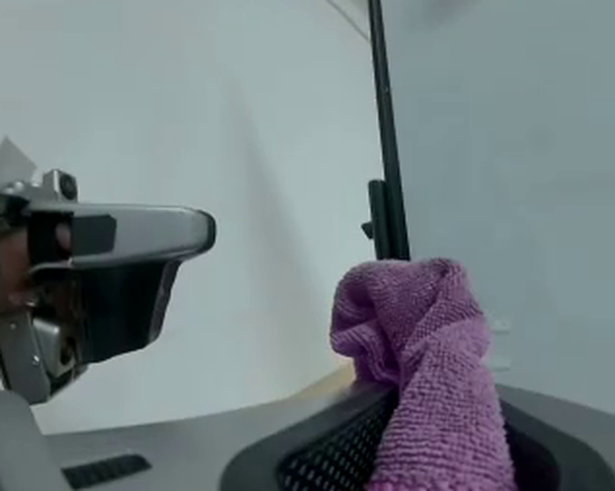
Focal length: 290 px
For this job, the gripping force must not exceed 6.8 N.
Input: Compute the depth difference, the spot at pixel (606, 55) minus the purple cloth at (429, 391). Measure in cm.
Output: The spot at pixel (606, 55) is 10.2 cm farther back.
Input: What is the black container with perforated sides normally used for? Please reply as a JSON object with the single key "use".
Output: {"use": "holding or storing items"}
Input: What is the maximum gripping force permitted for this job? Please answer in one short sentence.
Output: The maximum permitted gripping force is 6.8 N.
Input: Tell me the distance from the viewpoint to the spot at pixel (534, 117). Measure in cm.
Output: Roughly 22.3 cm.
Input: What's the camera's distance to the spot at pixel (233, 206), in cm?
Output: 71.2 cm, roughly.
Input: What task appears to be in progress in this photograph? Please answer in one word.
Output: Tidying
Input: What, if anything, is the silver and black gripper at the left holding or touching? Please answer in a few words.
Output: Nothing visible
